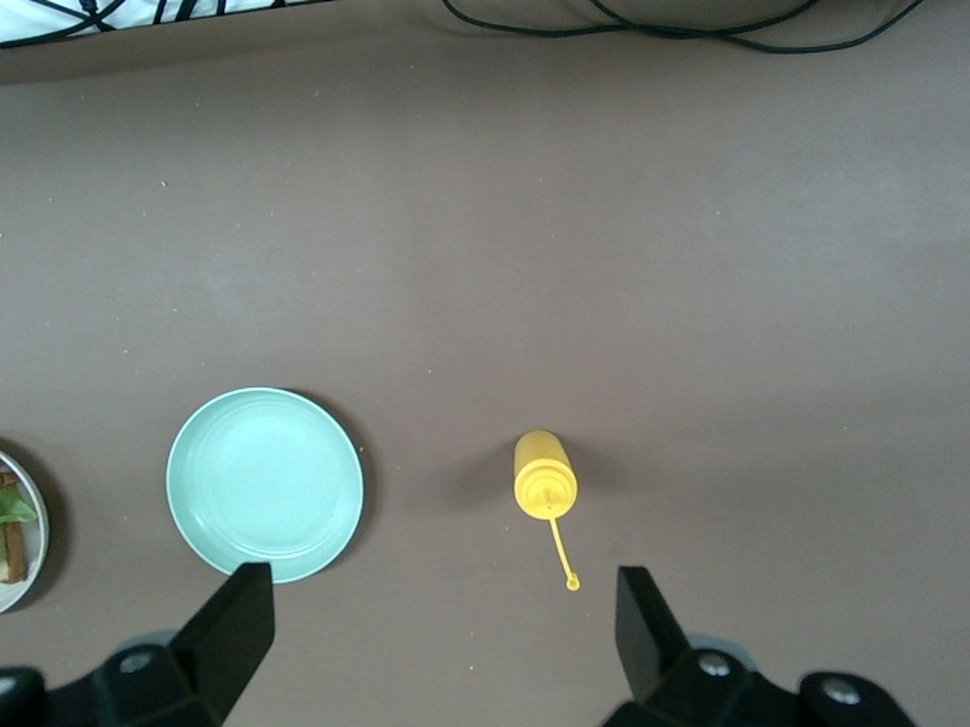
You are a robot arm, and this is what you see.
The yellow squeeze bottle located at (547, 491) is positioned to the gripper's right.
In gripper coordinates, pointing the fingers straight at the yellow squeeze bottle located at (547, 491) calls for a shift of 57 mm to the right and 65 mm down.
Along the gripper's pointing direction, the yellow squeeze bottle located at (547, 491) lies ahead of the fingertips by 266 mm.
